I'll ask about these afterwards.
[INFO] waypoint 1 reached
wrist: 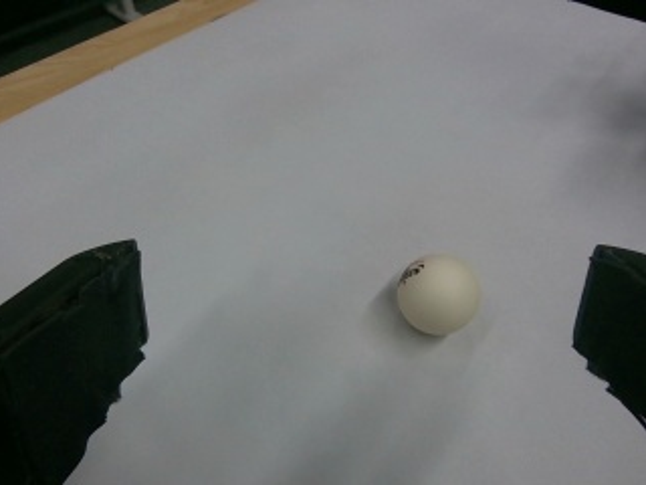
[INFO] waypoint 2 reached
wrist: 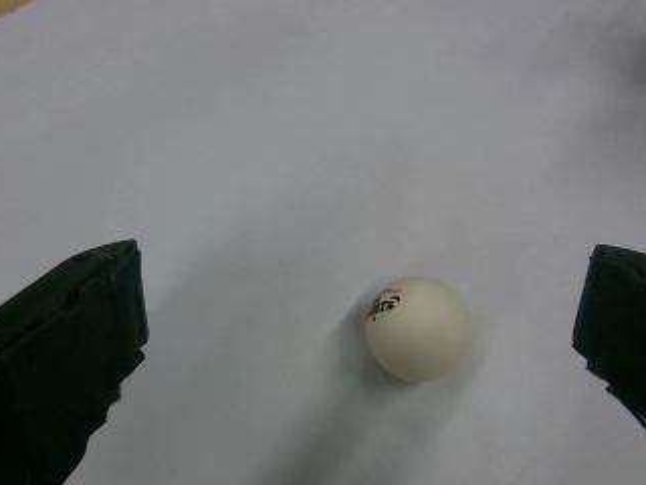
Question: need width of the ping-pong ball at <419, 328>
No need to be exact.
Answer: 4 centimeters.

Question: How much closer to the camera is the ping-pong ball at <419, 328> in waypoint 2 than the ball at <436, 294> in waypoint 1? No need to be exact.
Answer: 5 centimeters.

